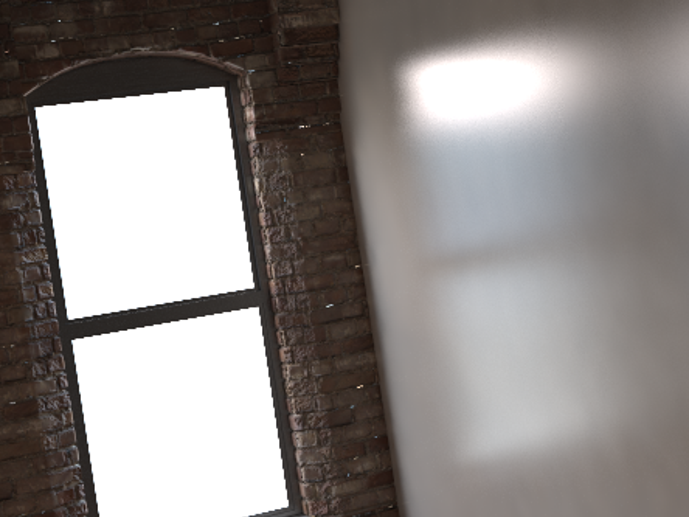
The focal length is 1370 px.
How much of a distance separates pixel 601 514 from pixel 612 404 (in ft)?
1.37

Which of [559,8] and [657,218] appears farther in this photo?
[559,8]

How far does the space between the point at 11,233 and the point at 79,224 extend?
14.0 inches

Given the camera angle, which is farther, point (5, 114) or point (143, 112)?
point (143, 112)

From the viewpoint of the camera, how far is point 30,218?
232 inches

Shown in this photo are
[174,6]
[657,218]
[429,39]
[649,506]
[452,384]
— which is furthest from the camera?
[174,6]

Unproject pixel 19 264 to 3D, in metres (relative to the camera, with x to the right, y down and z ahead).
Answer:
(-1.33, 0.02, 5.84)

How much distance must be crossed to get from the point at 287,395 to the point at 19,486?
1208 mm

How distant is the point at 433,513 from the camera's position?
589cm

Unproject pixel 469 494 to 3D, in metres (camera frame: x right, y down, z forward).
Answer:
(0.50, 0.93, 5.45)

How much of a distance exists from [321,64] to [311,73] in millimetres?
66

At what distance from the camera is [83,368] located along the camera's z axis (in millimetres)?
6084

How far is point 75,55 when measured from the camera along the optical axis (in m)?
5.85

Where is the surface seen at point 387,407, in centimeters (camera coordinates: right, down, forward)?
(20, 67, 626)

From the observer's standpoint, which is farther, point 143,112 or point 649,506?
point 143,112

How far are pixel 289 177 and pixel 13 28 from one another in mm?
1314

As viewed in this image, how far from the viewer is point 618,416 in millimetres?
4132

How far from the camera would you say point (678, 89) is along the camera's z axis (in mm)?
3512

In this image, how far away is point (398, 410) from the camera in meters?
6.12

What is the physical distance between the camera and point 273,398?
6328 millimetres

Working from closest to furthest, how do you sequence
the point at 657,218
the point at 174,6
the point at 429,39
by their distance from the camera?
the point at 657,218 < the point at 429,39 < the point at 174,6

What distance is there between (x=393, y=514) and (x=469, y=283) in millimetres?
1651

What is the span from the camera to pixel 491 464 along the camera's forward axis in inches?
204
